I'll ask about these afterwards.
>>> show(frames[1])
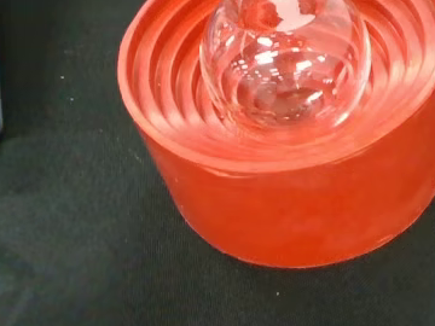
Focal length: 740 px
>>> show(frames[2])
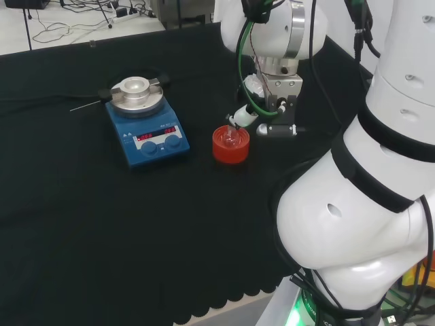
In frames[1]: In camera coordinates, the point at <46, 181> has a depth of 26 cm.
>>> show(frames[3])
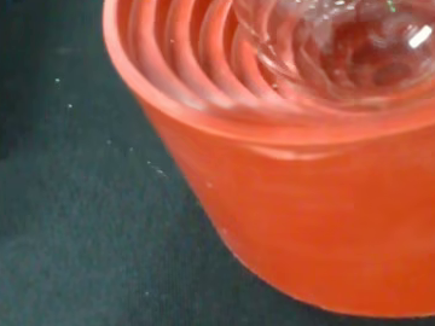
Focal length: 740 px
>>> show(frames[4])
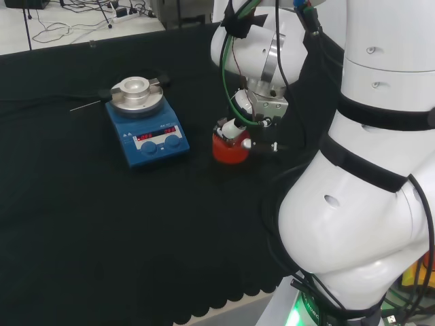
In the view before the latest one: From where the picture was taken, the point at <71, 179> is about 18 cm away.
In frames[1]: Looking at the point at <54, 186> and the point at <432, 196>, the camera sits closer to the point at <432, 196>.
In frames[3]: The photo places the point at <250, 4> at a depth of 13 cm.
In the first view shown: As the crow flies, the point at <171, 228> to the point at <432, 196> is 8 cm.
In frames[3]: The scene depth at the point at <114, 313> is 15 cm.
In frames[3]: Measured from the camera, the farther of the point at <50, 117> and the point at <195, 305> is the point at <50, 117>.
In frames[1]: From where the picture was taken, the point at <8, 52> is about 30 cm away.
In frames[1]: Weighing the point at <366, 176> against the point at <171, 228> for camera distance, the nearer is the point at <366, 176>.
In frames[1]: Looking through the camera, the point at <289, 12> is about 19 cm away.
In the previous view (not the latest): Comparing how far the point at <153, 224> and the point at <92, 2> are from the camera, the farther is the point at <92, 2>.
